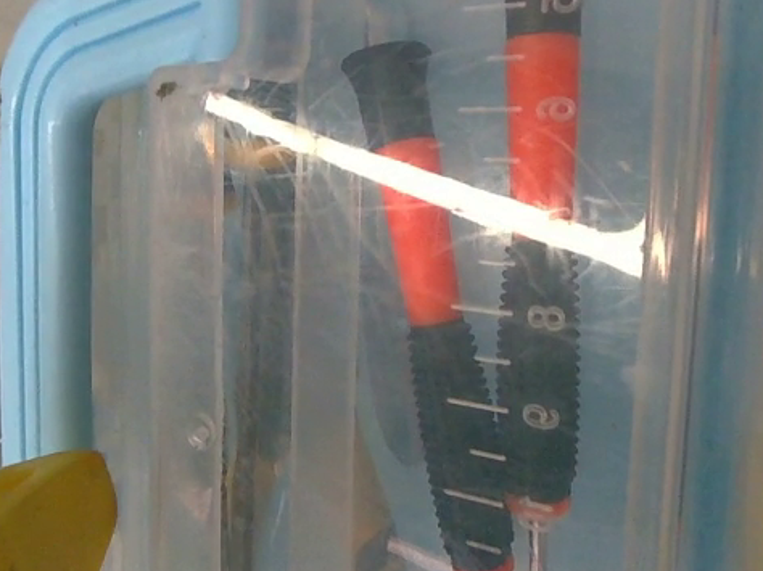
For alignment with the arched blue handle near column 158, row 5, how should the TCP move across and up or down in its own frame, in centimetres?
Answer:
Move the gripper 4.6 centimetres left and 6.2 centimetres up.
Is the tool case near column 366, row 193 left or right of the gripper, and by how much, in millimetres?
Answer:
I'd say 11 millimetres left.
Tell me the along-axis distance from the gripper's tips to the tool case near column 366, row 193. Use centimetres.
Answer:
Roughly 4.6 centimetres.
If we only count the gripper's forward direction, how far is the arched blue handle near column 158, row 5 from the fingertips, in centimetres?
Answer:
Still 4.7 centimetres.
